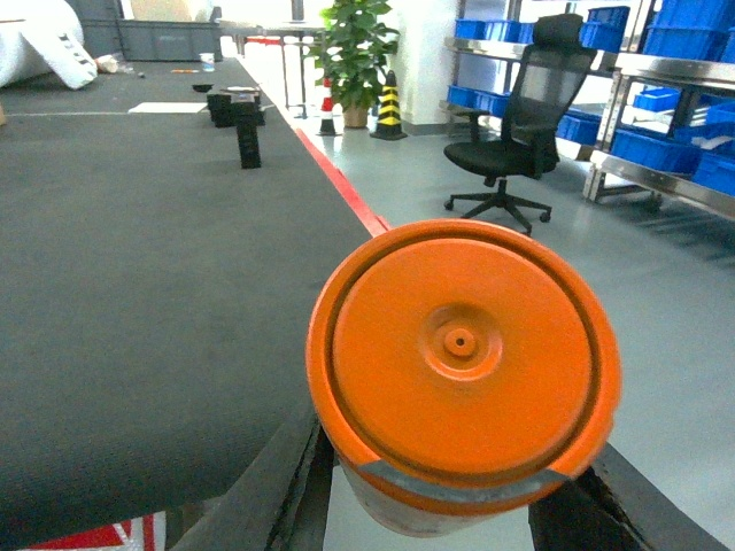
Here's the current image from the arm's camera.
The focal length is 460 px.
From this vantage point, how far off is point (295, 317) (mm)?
506 mm.

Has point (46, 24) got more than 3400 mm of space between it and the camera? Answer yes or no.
No.

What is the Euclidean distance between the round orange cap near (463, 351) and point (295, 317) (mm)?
453 mm.

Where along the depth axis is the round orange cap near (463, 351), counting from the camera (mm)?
65 mm.

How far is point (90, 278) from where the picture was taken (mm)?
561 mm.

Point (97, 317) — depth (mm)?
491 mm.

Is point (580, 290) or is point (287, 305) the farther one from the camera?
Point (287, 305).

